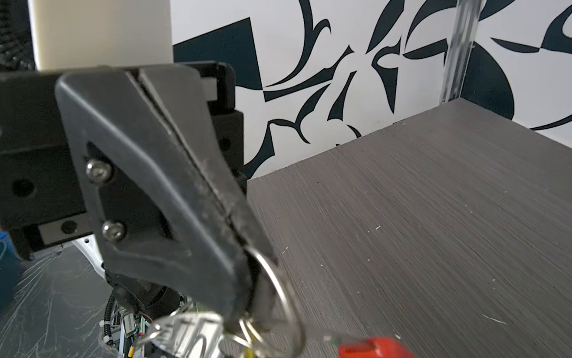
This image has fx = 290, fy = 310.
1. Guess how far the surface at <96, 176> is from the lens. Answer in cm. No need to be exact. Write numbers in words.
Eight centimetres
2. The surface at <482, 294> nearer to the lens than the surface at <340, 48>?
Yes
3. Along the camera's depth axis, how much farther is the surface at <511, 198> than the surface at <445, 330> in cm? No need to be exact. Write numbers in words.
Fifteen centimetres
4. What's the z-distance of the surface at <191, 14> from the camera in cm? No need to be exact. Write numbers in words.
Fifty-three centimetres
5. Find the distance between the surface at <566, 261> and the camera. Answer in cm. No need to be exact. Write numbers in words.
Forty-five centimetres
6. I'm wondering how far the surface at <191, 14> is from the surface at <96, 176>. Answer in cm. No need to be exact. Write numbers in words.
Fifty-four centimetres
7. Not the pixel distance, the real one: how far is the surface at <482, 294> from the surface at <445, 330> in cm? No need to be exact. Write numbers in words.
Eight centimetres
